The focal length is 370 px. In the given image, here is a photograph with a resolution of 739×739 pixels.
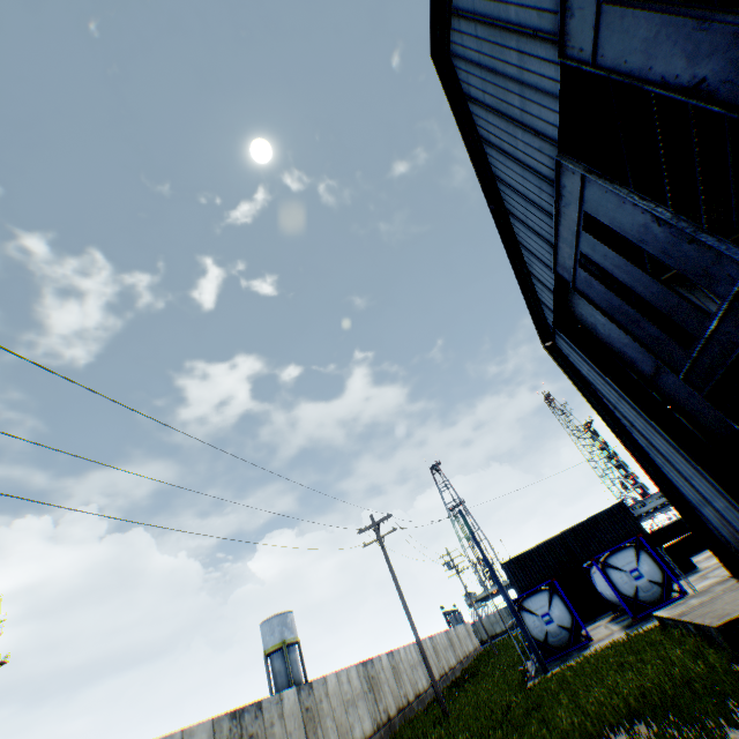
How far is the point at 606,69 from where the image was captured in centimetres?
739

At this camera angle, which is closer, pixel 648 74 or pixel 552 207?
pixel 648 74

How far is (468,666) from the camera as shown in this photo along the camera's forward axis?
3638cm

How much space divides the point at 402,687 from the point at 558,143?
2984cm

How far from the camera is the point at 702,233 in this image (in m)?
7.48

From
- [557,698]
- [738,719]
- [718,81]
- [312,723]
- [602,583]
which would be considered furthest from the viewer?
[602,583]

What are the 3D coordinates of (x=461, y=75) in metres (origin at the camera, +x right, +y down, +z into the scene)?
(3.12, -9.98, 12.55)

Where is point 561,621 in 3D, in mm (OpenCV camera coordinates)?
(10195, 13379, 19594)

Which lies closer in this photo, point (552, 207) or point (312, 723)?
point (552, 207)

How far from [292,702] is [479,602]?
6976 centimetres

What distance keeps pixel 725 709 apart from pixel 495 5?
15752mm

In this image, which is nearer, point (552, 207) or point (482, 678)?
point (552, 207)

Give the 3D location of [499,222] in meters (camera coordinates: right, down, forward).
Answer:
(5.48, -6.22, 15.60)

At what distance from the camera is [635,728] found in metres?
7.99

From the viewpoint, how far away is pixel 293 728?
46.5 feet

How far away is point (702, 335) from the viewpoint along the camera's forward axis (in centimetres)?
893

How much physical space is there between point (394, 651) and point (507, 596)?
461 inches

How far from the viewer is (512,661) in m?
24.3

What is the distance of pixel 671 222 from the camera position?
788 cm

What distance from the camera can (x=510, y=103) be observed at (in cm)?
1097

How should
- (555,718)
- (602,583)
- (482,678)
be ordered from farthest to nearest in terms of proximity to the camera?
(482,678)
(602,583)
(555,718)

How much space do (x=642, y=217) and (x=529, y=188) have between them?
480 cm

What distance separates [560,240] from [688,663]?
38.3 ft
